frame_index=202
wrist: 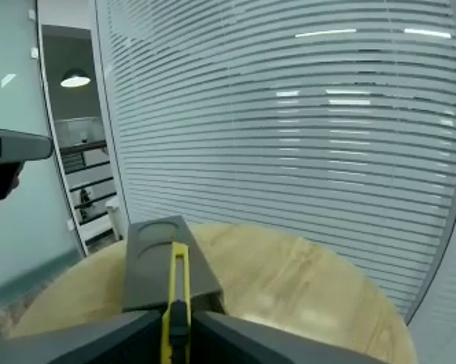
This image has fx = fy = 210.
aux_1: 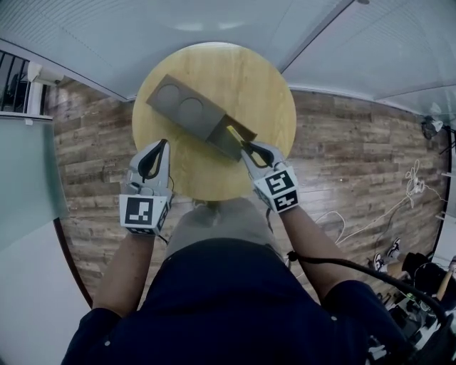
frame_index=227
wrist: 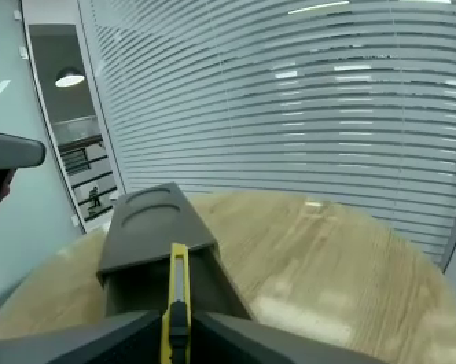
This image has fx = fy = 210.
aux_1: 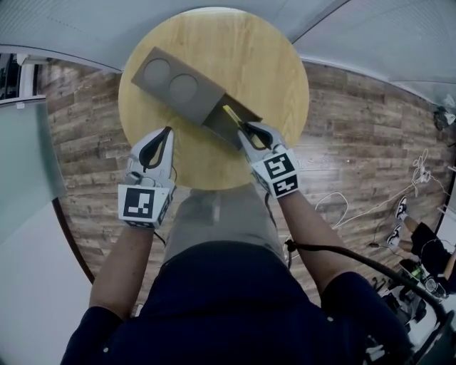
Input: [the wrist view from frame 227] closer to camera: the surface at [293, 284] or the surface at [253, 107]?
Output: I'd say the surface at [293, 284].
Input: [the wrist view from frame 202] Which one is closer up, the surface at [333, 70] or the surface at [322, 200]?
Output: The surface at [333, 70] is in front.
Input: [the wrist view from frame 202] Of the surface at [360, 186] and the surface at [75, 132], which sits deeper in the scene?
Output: The surface at [75, 132] sits farther back.
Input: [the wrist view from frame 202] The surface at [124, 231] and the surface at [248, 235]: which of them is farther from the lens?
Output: The surface at [124, 231], it's more distant.
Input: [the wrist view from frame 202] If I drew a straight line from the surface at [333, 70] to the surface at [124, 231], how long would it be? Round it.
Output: The distance is about 207 cm.
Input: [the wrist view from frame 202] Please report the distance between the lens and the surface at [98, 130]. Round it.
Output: Depth: 217 cm.
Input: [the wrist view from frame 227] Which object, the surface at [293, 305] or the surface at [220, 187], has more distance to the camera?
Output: The surface at [220, 187] is deeper.
